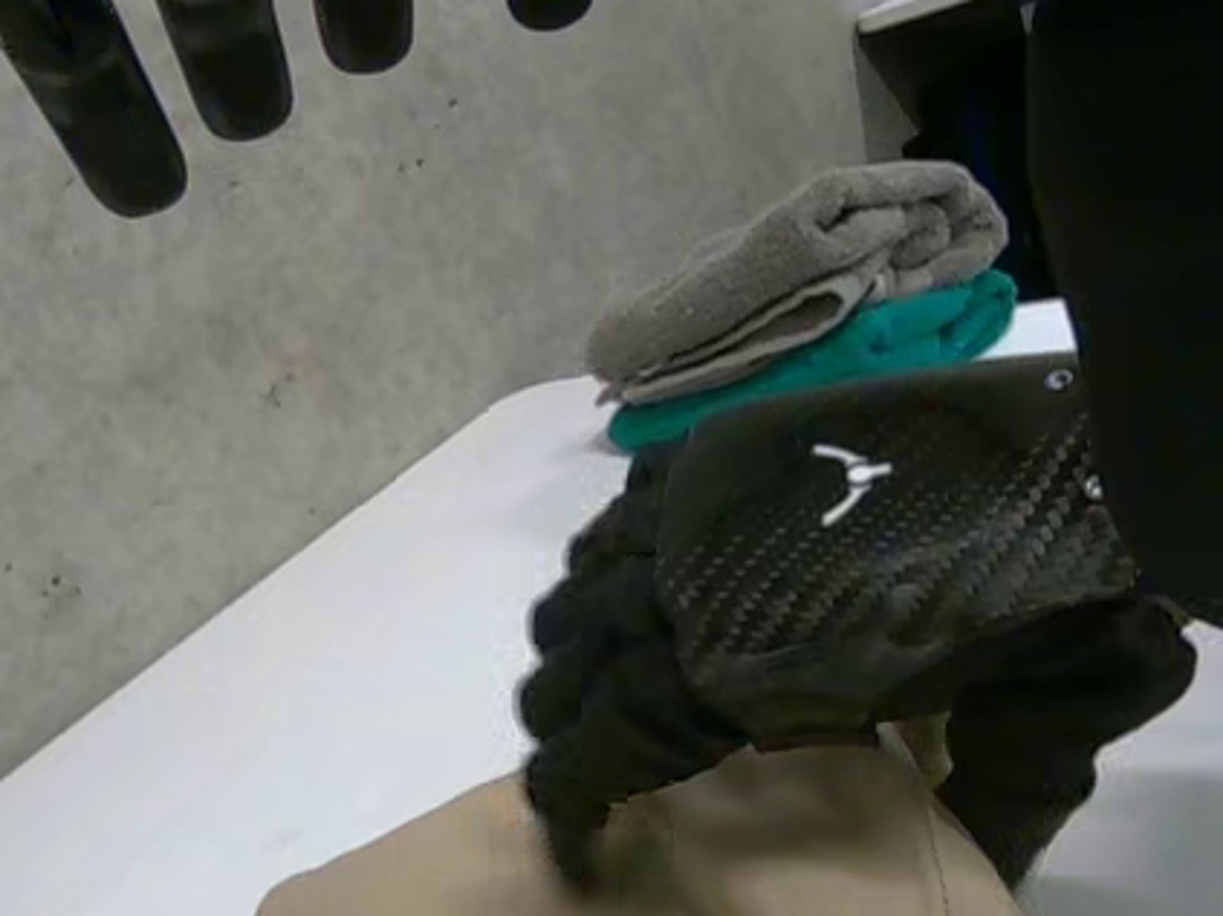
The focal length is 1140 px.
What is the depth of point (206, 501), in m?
0.75
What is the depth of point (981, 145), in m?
1.80
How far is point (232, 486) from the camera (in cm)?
76.9
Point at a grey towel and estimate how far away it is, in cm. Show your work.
Location: (900, 226)
Endpoints: (588, 358), (981, 188)
Span in the image = √((981 - 588)² + (358 - 188)²) = 428 px
Physical span ≈ 24.8 cm
Depth = focal length × physical span / span in the image = 1140 × 24.8 / 428 = 66.1 cm
